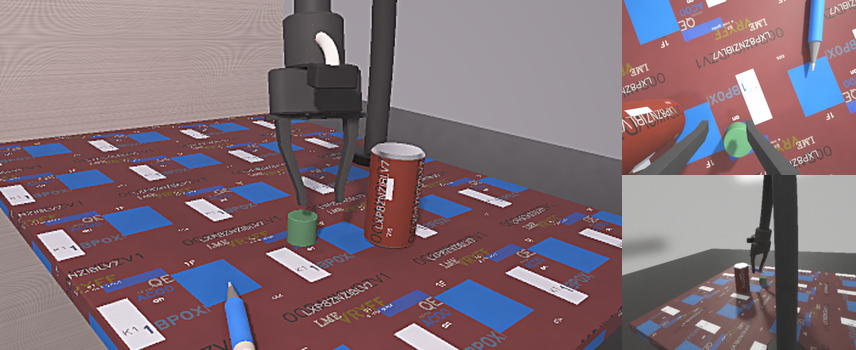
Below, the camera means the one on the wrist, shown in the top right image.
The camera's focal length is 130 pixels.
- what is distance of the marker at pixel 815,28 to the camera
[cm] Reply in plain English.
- Measured from the camera, the marker at pixel 815,28 is 18.8 centimeters away.
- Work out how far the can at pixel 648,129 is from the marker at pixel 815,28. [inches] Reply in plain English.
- The segment joining the can at pixel 648,129 and the marker at pixel 815,28 has a length of 9.4 inches.
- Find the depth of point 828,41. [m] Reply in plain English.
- Looking through the camera, point 828,41 is about 0.205 meters away.
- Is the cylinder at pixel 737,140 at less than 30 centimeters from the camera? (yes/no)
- Yes.
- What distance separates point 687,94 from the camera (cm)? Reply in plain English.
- Measured from the camera, point 687,94 is 20.1 centimeters away.
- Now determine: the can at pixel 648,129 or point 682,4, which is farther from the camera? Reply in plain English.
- Of the pair the can at pixel 648,129 and point 682,4, the one farther out is point 682,4.
